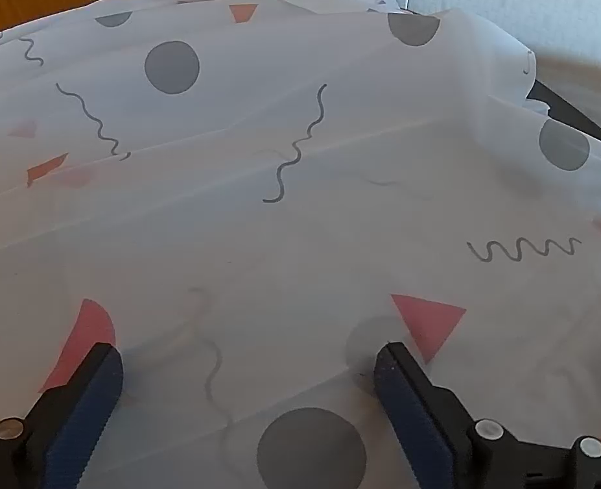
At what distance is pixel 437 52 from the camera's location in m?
0.19

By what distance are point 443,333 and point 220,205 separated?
0.10 metres

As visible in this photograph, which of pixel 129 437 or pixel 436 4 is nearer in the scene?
pixel 129 437

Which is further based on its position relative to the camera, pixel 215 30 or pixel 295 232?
pixel 215 30

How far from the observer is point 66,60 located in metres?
0.23

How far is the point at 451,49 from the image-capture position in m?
0.19

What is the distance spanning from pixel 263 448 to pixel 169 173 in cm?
12.6

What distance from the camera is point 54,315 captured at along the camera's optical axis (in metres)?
0.12

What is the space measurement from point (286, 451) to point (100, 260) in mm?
97

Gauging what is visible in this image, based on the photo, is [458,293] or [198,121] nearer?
[458,293]

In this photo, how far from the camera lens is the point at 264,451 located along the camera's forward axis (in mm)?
98

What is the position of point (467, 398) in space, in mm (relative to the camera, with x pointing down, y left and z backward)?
(48, -54, -112)

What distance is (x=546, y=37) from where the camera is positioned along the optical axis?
329mm

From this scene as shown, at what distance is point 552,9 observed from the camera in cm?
30.6

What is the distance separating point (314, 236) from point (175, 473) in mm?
98

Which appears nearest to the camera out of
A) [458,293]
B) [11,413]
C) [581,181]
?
[11,413]

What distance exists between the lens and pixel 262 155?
0.18m

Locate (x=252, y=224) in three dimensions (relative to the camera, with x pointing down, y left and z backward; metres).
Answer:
(-0.008, 0.019, -0.156)

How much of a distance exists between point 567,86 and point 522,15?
94 mm

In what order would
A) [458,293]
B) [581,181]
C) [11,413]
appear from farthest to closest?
1. [581,181]
2. [458,293]
3. [11,413]

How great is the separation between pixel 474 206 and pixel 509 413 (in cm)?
9.9

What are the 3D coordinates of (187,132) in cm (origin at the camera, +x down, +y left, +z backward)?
(-5.8, 5.8, -19.5)

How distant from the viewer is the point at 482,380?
0.12 metres
